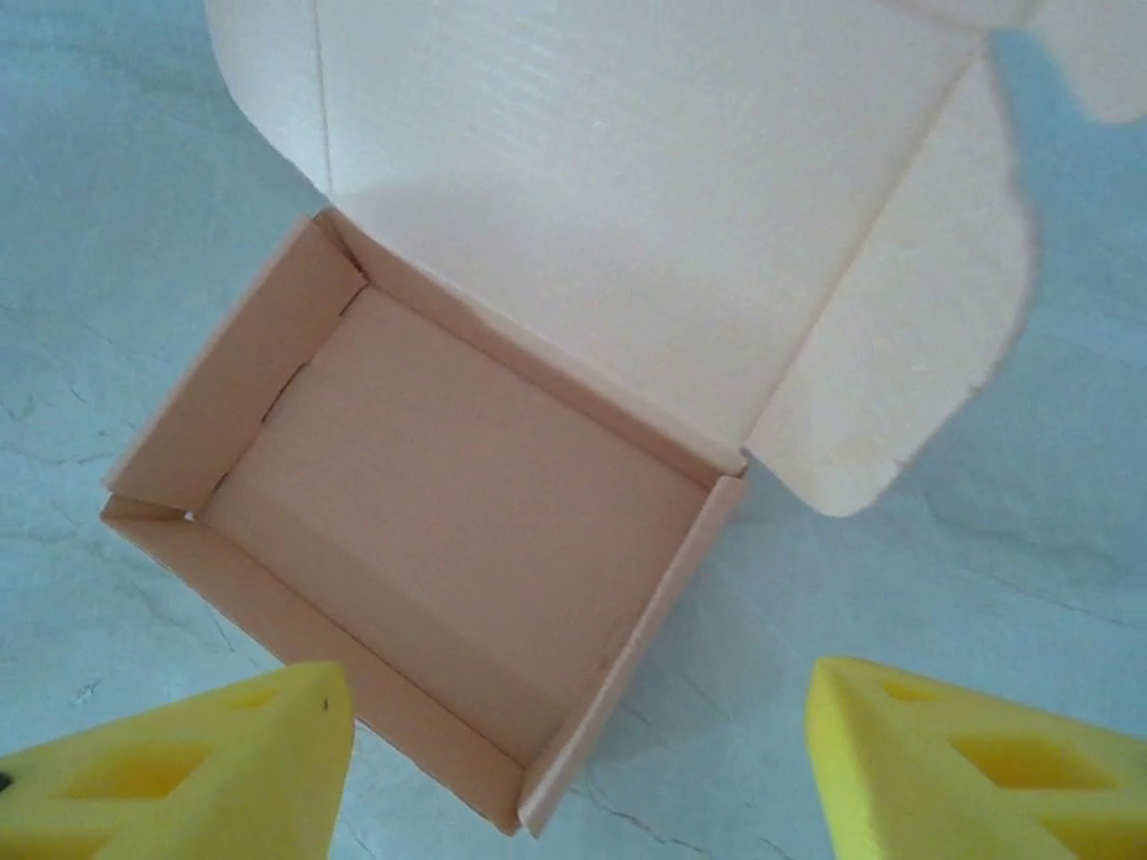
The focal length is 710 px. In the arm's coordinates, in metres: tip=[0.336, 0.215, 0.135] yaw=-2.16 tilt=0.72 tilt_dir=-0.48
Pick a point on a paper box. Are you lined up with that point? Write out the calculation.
Paper box: at (638, 246)
Where the gripper would land, going straight down: (609, 658)
Gap right in the picture ≈ 0.011 m
Gap up in the picture ≈ 0.088 m
Picture right, in the arm's axes = (cos(yaw), sin(yaw)) = (cos(-2.16), sin(-2.16)) = (-0.556, -0.831)
Picture up, in the arm's axes = (-sin(yaw), cos(yaw)) = (0.831, -0.556)
Move = gap right × picture right + gap up × picture up = 0.011 × (-0.556, -0.831) + 0.088 × (0.831, -0.556) = (0.067, -0.058) m
New position = tip + move = (0.336, 0.215) + (0.067, -0.058) = (0.403, 0.157) m
Length of the move = √(0.067² + (-0.058)²) = 0.089 m
Lined up (within 0.02 m)? 0.089 ≥ 0.02, so no
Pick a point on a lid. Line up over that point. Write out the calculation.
Lid: at (746, 205)
Where the gripper would land, going straight down: (609, 658)
Gap right in the picture ≈ 0.031 m
Gap up in the picture ≈ 0.085 m
Picture right, in the arm's axes = (cos(yaw), sin(yaw)) = (cos(-2.16), sin(-2.16)) = (-0.556, -0.831)
Picture up, in the arm's axes = (-sin(yaw), cos(yaw)) = (0.831, -0.556)
Move = gap right × picture right + gap up × picture up = 0.031 × (-0.556, -0.831) + 0.085 × (0.831, -0.556) = (0.053, -0.073) m
New position = tip + move = (0.336, 0.215) + (0.053, -0.073) = (0.389, 0.142) m
Length of the move = √(0.053² + (-0.073)²) = 0.090 m
Lined up before the move (within 0.02 m)? 0.090 ≥ 0.02, so no
